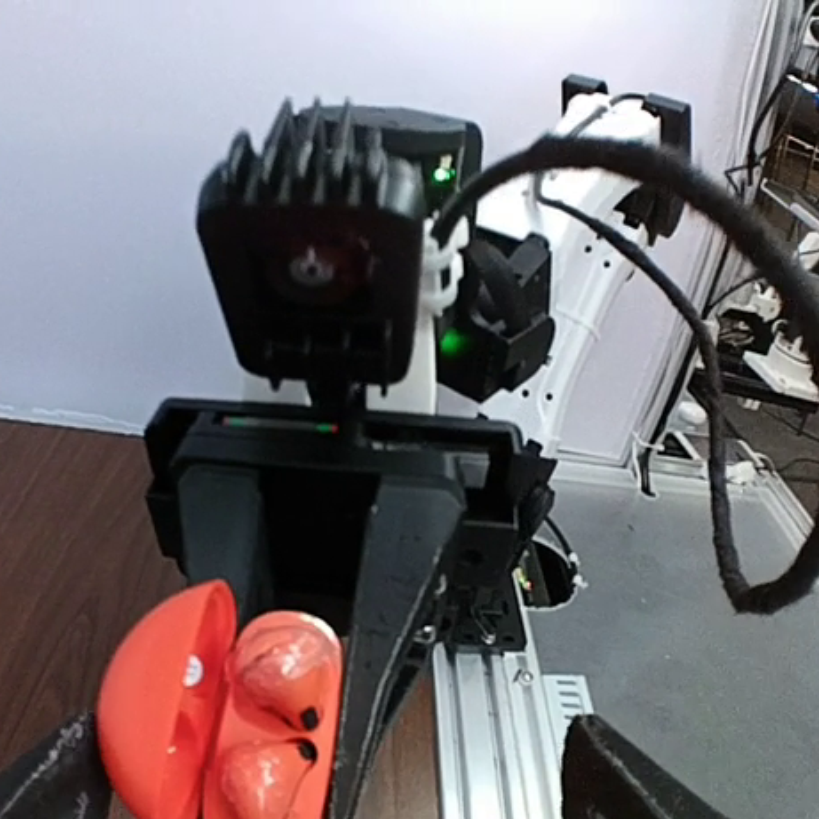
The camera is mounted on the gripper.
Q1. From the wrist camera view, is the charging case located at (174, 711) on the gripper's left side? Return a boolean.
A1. True

